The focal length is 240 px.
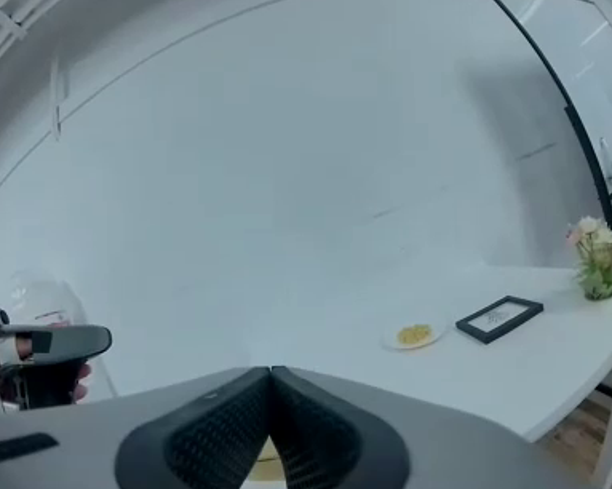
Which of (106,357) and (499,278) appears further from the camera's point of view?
(106,357)

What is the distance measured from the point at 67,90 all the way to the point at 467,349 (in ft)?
6.816

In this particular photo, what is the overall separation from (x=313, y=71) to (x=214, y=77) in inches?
16.19

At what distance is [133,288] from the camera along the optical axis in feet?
2.675

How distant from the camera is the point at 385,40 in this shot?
0.855 meters

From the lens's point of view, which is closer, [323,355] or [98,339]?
[98,339]

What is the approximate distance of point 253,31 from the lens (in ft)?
2.830

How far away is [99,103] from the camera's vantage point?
0.863 meters

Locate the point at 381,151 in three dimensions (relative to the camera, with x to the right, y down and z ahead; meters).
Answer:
(0.272, -0.331, 0.830)

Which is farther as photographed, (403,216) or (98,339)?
(403,216)

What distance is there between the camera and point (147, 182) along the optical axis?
2.737 ft

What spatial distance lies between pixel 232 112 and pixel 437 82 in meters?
0.840

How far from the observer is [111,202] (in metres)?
0.835

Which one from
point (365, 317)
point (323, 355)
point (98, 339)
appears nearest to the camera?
point (98, 339)

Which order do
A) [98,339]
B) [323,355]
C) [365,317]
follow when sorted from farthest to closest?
1. [365,317]
2. [323,355]
3. [98,339]

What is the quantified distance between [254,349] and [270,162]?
664 millimetres

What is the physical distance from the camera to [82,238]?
0.830m

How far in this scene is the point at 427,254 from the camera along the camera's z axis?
0.812 meters

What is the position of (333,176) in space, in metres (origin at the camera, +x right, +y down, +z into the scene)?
(0.096, -0.234, 0.825)

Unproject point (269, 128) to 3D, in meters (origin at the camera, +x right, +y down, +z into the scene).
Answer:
(-0.128, -0.428, 0.836)

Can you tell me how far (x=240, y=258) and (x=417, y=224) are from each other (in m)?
0.624

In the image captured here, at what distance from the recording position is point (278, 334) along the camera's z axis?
2.619ft

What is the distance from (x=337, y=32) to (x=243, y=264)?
1051 mm
